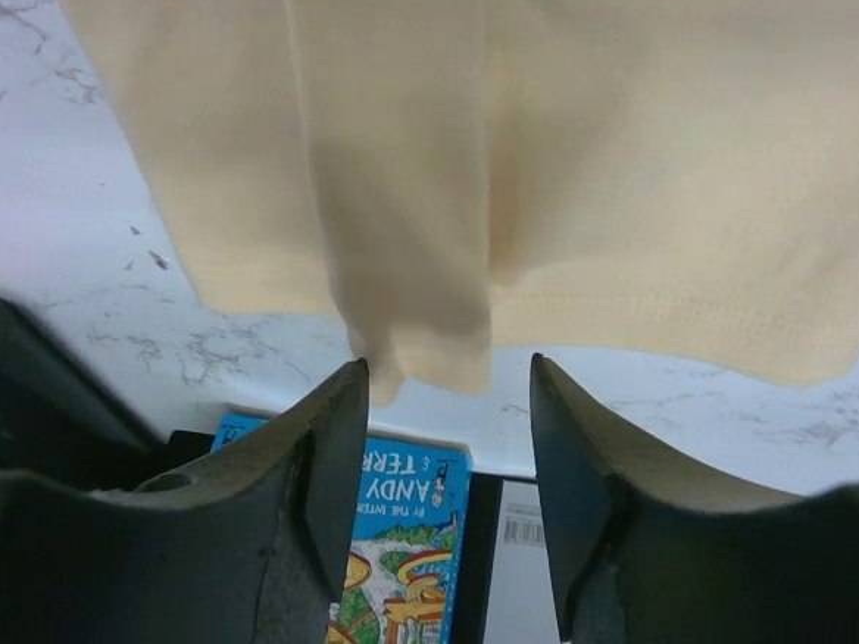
> Is the book at (397,600) offset to the left relative to the end effector?
[A] No
[B] Yes
B
> Work out the camera-relative left/right, up/down and forward/back move that takes the book at (397,600) to the spot where the pale yellow t-shirt at (469,144) is.
[A] left by 2.9 centimeters; down by 17.6 centimeters; back by 11.7 centimeters
[B] left by 2.9 centimeters; up by 17.6 centimeters; back by 11.7 centimeters
[C] right by 2.9 centimeters; down by 17.6 centimeters; back by 11.7 centimeters
[D] right by 2.9 centimeters; up by 17.6 centimeters; back by 11.7 centimeters
D
